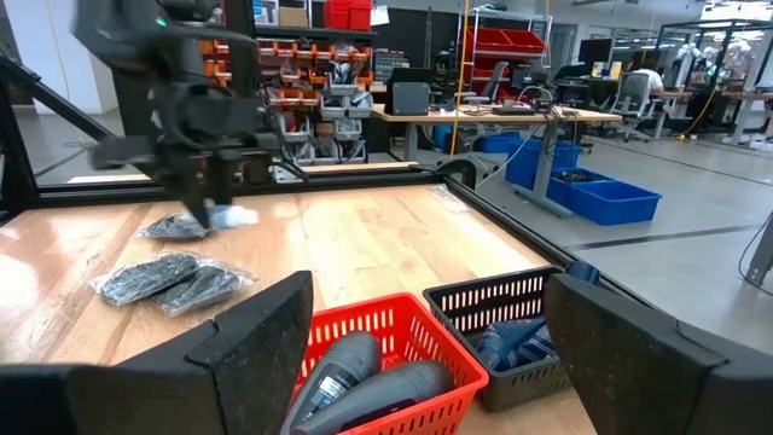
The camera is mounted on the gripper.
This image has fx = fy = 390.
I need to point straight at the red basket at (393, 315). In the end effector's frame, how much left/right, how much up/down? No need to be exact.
left 1 centimetre, down 13 centimetres

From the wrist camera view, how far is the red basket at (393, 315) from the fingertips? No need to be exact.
22 centimetres

